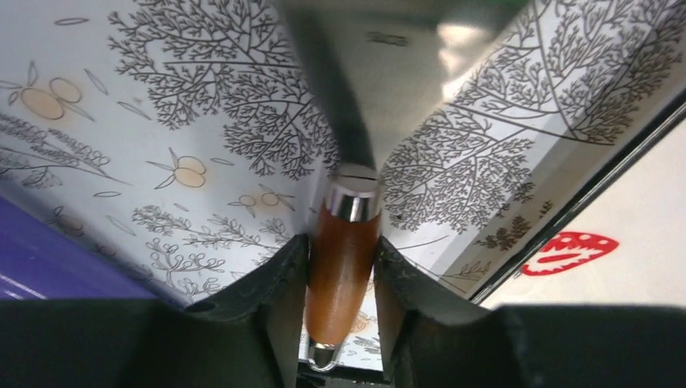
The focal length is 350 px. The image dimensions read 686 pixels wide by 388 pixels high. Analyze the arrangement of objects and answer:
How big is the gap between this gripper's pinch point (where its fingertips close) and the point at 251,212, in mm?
39

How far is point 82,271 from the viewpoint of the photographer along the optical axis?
14.2 centimetres

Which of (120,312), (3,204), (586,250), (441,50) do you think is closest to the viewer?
(120,312)

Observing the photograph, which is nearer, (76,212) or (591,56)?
(591,56)

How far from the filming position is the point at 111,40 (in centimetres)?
9.4

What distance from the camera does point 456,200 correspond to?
0.132 m

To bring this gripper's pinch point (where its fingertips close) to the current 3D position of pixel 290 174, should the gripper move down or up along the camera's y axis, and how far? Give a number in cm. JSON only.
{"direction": "up", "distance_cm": 2.7}

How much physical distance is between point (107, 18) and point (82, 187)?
0.071m

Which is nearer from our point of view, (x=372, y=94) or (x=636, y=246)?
(x=372, y=94)

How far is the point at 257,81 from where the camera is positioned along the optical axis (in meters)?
0.101

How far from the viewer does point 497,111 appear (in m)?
0.105

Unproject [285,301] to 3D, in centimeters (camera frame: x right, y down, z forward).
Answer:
(-1.4, 2.4, 8.0)

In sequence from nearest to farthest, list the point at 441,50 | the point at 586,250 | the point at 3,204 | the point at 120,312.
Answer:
the point at 120,312 < the point at 441,50 < the point at 3,204 < the point at 586,250

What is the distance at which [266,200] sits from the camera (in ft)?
0.439

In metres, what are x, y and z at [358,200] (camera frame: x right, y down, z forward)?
(0.004, 0.001, 0.108)

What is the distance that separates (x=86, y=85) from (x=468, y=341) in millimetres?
123

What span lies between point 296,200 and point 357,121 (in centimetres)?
4.2

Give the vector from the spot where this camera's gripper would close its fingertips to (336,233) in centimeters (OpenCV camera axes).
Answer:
(-0.1, -0.7, -3.3)

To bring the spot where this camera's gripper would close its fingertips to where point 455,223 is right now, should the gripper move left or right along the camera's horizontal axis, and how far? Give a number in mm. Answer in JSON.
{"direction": "right", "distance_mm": 47}

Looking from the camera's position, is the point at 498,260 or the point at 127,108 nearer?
the point at 127,108

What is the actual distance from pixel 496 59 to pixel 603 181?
49mm

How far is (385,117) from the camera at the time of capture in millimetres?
107

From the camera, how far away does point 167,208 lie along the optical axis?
0.457ft

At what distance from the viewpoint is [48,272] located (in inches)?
5.21

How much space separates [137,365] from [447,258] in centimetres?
14.1

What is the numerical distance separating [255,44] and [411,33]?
4.1 centimetres

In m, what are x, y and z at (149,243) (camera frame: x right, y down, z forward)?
(-0.088, 0.021, 0.155)
